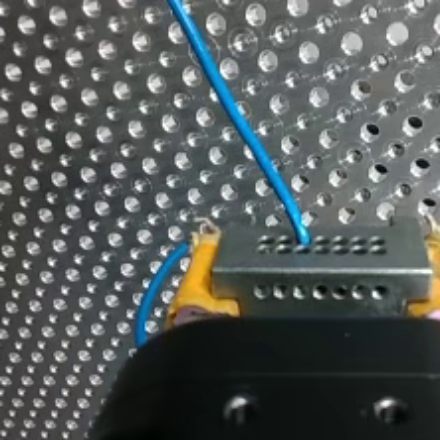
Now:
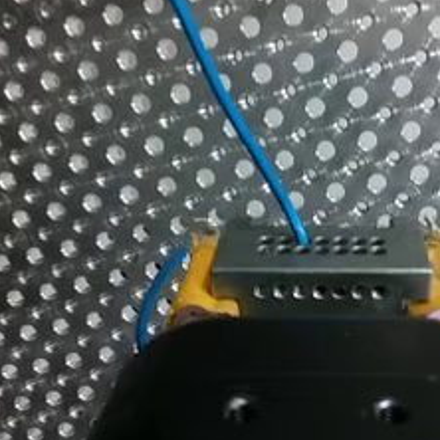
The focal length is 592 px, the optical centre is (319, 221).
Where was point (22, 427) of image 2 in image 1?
hidden
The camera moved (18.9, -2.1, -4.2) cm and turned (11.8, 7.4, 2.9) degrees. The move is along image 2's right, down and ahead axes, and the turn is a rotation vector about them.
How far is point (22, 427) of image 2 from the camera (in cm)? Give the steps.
In image 1: hidden, so can't triangulate
Depth by eye: about 33.8 cm
